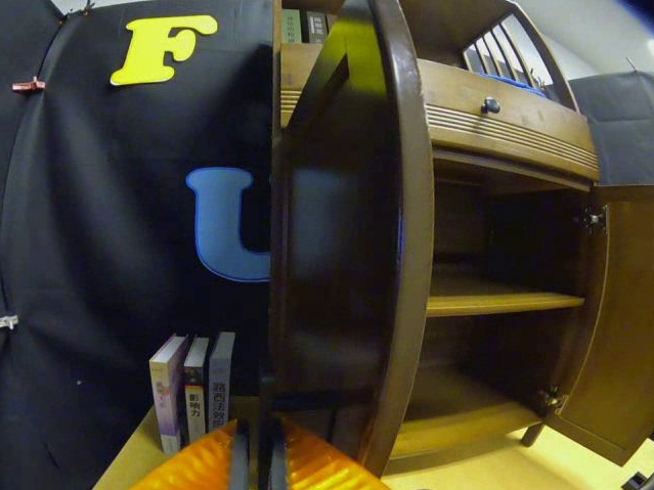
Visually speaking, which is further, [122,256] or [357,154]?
[122,256]

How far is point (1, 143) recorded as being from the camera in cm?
43.9

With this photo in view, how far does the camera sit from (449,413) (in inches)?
21.42

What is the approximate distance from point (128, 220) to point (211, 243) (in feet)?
0.710

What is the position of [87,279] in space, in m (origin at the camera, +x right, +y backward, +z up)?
(-0.575, -0.635, -0.089)

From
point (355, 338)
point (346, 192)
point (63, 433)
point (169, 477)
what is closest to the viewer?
point (169, 477)

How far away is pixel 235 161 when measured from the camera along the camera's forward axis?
0.728 metres

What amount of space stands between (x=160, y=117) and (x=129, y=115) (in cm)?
8.4

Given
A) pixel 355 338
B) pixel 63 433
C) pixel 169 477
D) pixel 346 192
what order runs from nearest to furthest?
pixel 169 477 → pixel 355 338 → pixel 346 192 → pixel 63 433

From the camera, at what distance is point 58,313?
0.591 metres

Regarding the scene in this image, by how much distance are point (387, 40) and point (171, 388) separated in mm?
572

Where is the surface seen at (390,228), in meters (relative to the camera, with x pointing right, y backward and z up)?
(0.019, -0.095, 0.006)

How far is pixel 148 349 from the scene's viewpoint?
69.6 centimetres

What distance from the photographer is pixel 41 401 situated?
514mm

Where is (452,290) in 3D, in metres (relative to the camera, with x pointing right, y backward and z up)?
(0.219, -0.529, -0.082)

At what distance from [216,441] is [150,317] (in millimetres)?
714

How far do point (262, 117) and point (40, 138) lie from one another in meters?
0.583

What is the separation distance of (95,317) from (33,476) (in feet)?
2.081

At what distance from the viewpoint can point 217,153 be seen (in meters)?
0.718

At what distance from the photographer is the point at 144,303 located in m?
0.688

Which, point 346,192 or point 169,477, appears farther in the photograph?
point 346,192

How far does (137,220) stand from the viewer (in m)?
0.675
